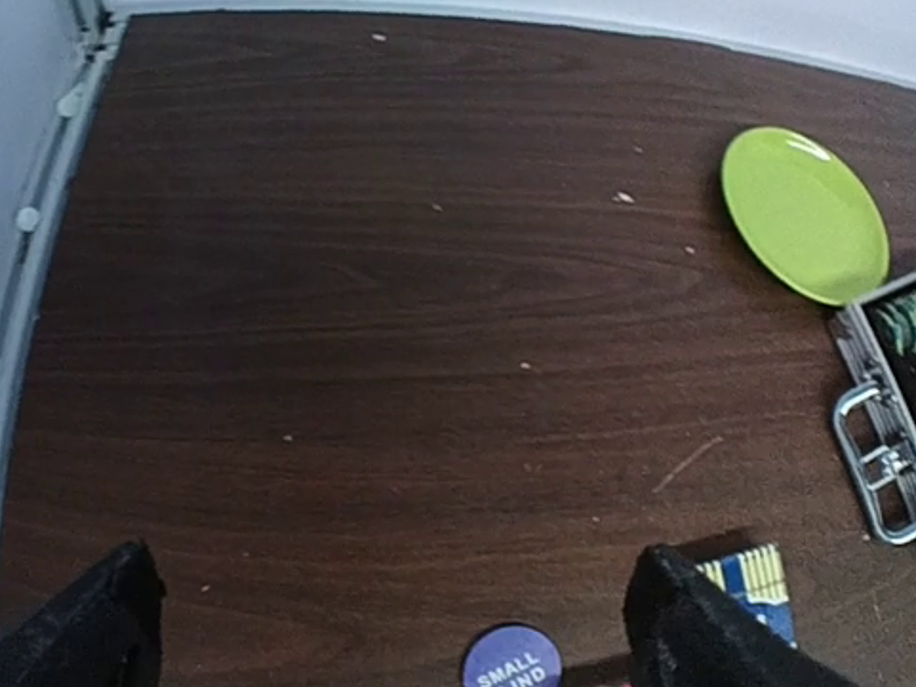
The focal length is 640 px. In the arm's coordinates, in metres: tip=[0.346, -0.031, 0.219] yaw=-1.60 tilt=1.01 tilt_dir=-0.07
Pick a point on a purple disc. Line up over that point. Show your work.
Purple disc: at (513, 659)
Spot straight below the gripper: (365, 614)
Gap right in the picture ≈ 0.069 m
Gap up in the picture ≈ -0.024 m
Picture right, in the arm's axes = (cos(yaw), sin(yaw)) = (cos(-1.60), sin(-1.60)) = (-0.029, -1.000)
Picture up, in the arm's axes = (-sin(yaw), cos(yaw)) = (1.000, -0.029)
Move = gap right · picture right + gap up · picture up = 0.069 · (-0.029, -1.000) + (-0.024) · (1.000, -0.029) = (-0.026, -0.068) m
New position = tip + move = (0.346, -0.031) + (-0.026, -0.068) = (0.320, -0.099) m
Length of the move = √((-0.026)² + (-0.068)²) = 0.073 m
Lined up to begin with (within 0.02 m)? 0.073 ≥ 0.02, so no
